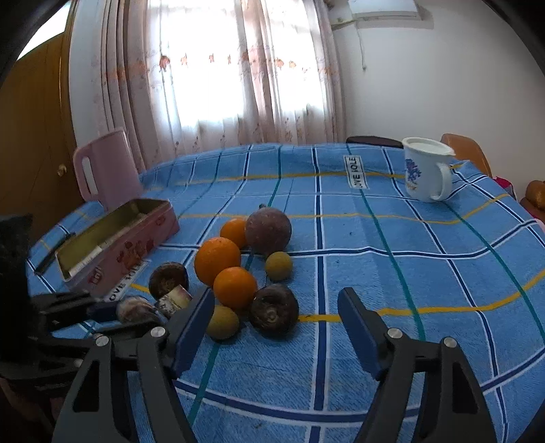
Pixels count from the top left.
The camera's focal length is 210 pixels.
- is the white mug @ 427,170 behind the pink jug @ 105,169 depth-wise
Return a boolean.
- False
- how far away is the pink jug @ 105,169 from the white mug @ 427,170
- Roughly 719 mm in a straight line.
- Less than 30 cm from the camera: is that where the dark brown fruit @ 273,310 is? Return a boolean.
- True
